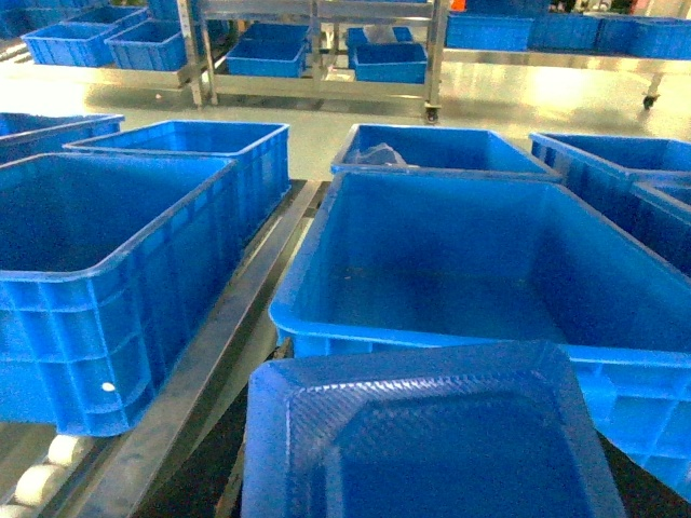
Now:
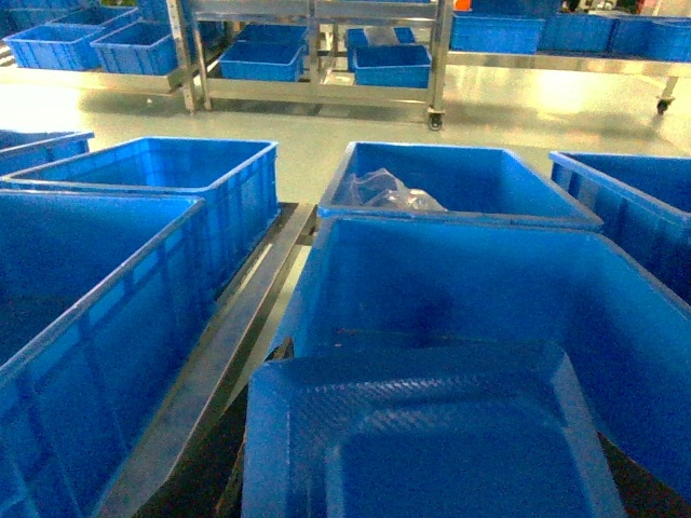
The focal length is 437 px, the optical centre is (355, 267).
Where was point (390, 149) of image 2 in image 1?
[389, 130]
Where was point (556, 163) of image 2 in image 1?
[535, 141]
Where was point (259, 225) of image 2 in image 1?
[274, 195]
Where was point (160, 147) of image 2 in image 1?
[184, 129]
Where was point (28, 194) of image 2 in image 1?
[88, 157]
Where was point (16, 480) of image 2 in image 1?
[135, 320]
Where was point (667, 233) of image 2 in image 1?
[616, 187]
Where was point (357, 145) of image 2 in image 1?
[360, 126]
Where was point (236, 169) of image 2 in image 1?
[258, 142]
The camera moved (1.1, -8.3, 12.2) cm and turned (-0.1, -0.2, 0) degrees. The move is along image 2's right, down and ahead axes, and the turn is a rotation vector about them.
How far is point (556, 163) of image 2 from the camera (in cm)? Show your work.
In image 1: (535, 141)
Lens distortion: small
With the camera's turn undone = (535, 141) rotated by (0.1, 0.2, 0) degrees = (537, 140)
Parallax in y = 140 - 163 = -23 px
Pixels from centre = 140 - 267 = -127 px
Depth = (focal length * move down - pixels from centre * move ahead) / parallax = (437 * (-8.3) - (-127) * 12.2) / (-23) = (-3627.1 - (-1549.4)) / (-23) = -2077.7 / (-23) = 90.3 cm
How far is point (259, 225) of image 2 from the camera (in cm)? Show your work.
In image 1: (274, 195)
Lens distortion: small
With the camera's turn undone = (274, 195) rotated by (0.1, 0.2, 0) degrees = (276, 194)
Parallax in y = 194 - 225 = -31 px
Pixels from centre = 194 - 267 = -73 px
Depth = (focal length * move down - pixels from centre * move ahead) / parallax = (437 * (-8.3) - (-73) * 12.2) / (-31) = (-3627.1 - (-890.6)) / (-31) = -2736.5 / (-31) = 88.3 cm
